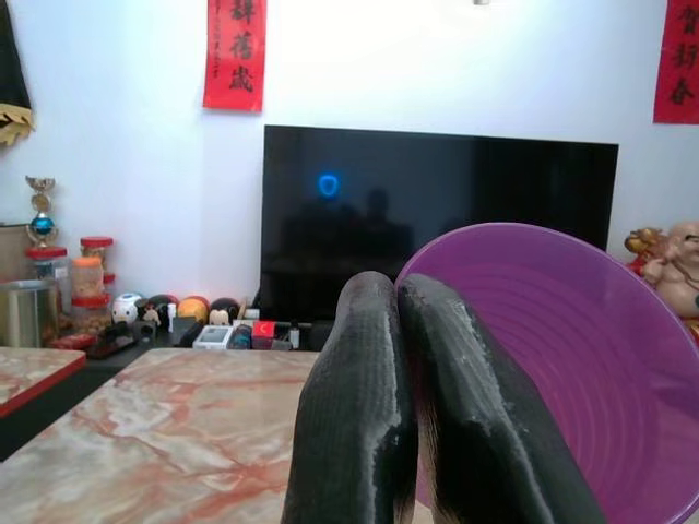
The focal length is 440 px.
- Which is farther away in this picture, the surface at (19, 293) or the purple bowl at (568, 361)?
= surface at (19, 293)
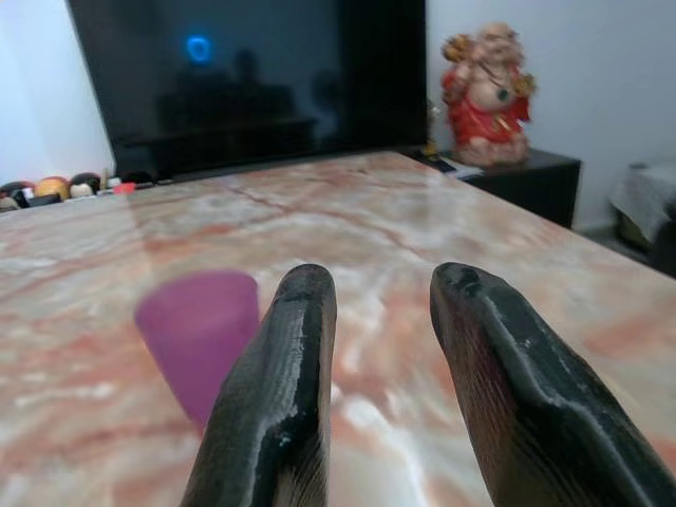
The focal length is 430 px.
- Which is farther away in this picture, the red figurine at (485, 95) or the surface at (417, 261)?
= red figurine at (485, 95)
